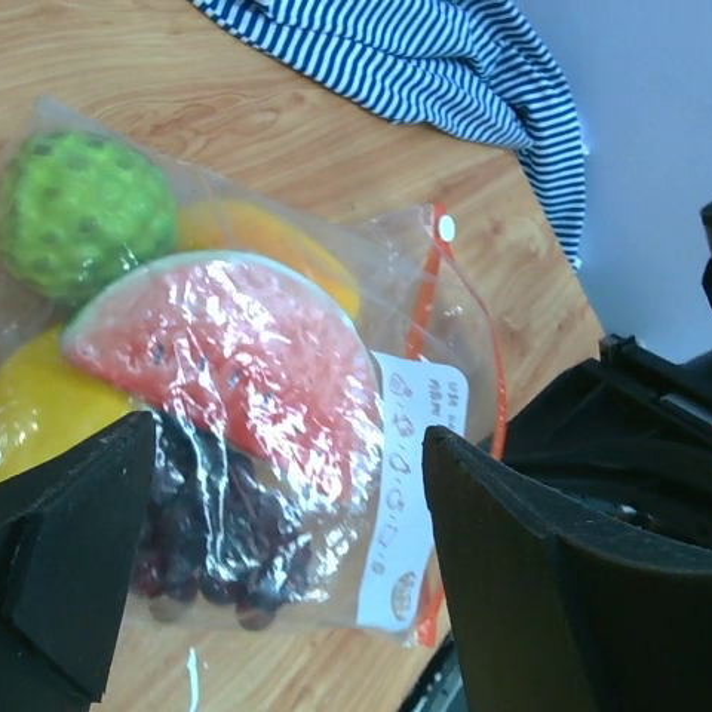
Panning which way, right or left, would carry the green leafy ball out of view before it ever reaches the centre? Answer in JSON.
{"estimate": "right"}
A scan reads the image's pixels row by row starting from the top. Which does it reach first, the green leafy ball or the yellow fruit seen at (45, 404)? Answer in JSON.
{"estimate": "the green leafy ball"}
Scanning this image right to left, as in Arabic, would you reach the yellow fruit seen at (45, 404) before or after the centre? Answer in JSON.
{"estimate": "after"}
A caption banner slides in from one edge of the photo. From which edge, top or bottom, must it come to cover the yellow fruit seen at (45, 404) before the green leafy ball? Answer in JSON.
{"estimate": "bottom"}
